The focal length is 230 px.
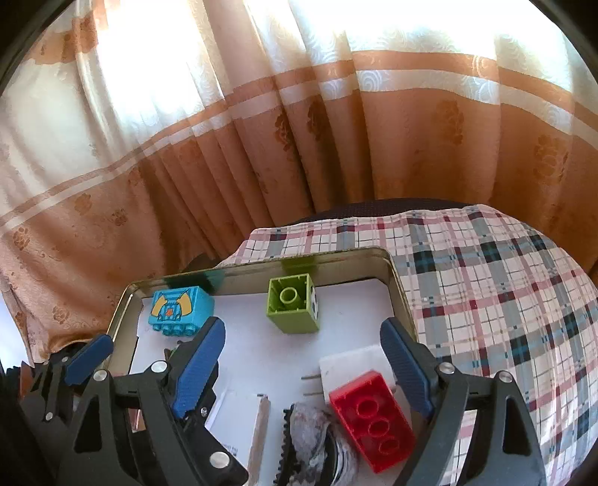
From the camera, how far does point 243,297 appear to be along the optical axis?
0.221 metres

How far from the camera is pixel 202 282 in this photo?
0.696 feet

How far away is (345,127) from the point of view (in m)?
0.336

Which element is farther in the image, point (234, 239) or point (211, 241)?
point (211, 241)

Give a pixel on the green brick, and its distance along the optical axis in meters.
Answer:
(293,308), 0.164 meters

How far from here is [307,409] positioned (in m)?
0.119

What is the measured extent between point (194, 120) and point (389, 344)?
25.66 inches

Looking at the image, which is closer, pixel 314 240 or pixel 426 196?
pixel 314 240

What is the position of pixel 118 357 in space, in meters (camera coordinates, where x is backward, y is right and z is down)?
(-0.176, -0.204, 0.110)

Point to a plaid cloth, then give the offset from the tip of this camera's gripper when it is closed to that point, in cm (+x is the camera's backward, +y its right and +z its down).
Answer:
(486,284), offset (-3.5, 17.3, -1.1)

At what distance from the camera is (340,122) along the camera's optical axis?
0.333 metres

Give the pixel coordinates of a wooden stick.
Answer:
(260, 434)

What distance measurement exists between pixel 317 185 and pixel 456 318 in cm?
39.5

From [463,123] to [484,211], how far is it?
133 mm

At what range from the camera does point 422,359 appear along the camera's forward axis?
73mm

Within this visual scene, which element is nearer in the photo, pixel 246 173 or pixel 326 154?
pixel 326 154

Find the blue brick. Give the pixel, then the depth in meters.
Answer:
(181, 310), 0.188 meters

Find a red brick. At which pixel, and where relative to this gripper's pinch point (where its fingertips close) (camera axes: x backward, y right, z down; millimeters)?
(370, 423), offset (31, 37, 54)

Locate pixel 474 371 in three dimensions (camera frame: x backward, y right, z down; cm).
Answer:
(-12.4, 13.5, 8.9)

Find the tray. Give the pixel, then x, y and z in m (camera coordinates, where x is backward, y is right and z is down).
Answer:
[400, 295], at (-0.148, 0.069, 0.027)

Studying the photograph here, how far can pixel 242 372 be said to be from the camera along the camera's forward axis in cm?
16.9

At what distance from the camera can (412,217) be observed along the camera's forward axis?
23.7cm

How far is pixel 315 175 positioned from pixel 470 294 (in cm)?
38.1
